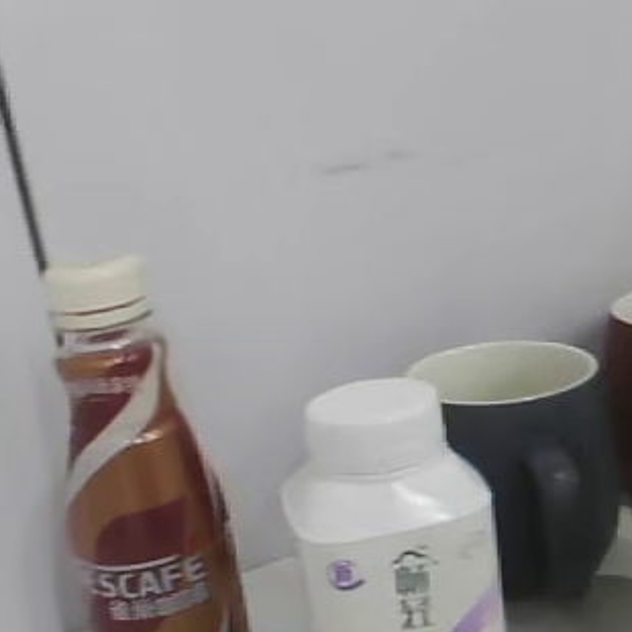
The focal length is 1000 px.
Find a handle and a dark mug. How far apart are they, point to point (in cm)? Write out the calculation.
Handle: at (555, 474), depth ≈ 34.8 cm
Dark mug: at (522, 402), depth ≈ 36.5 cm
Offset in the image plane ≈ 2.7 cm
Depth offset = 36.5 - 34.8 = 1.7 cm
Total distance = sqrt(offset in the image plane^2 + depth offset^2) = sqrt(2.7^2 + 1.7^2) = 3.2 cm
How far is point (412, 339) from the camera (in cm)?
46.8
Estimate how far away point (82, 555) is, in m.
0.336
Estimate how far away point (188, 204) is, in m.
0.402
